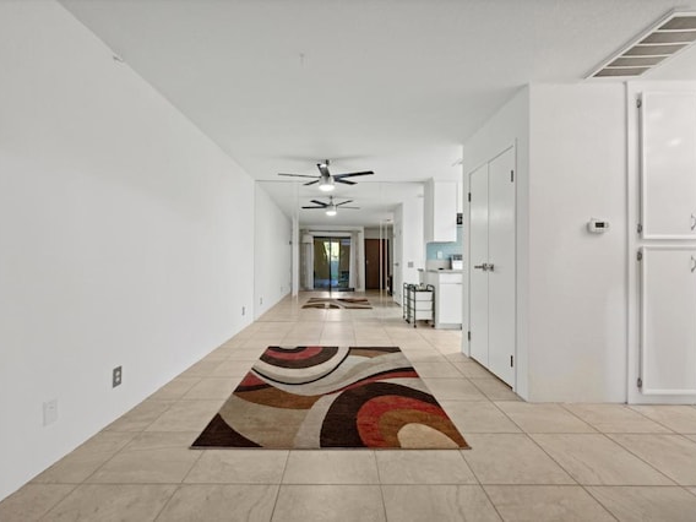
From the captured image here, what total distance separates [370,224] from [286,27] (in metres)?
6.83

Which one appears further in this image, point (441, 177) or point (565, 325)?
point (441, 177)

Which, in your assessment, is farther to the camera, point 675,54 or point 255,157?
point 255,157

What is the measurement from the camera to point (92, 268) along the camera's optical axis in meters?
2.21

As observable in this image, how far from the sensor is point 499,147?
3428 mm

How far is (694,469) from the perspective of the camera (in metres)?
2.01

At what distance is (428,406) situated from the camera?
277cm

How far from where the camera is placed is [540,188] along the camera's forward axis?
2911 millimetres

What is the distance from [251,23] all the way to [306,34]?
32 cm

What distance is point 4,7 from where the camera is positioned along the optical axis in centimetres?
164

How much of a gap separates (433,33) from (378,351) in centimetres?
324

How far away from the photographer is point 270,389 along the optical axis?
3.09m

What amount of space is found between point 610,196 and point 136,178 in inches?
141

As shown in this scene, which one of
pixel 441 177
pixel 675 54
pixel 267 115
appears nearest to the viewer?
pixel 675 54

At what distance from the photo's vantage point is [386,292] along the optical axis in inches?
346

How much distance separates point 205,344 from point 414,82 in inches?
130

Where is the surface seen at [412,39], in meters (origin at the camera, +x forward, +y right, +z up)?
(2.28, 0.39, 1.35)

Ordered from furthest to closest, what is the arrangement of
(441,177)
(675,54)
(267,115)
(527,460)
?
1. (441,177)
2. (267,115)
3. (675,54)
4. (527,460)

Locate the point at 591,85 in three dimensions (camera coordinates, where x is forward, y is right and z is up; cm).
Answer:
(290, 186, 135)

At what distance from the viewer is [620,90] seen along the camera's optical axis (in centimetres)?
290

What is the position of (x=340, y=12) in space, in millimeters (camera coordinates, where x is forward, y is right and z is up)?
(2033, -46, 1354)

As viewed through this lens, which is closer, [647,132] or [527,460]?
[527,460]

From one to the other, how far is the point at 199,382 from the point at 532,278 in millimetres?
2878
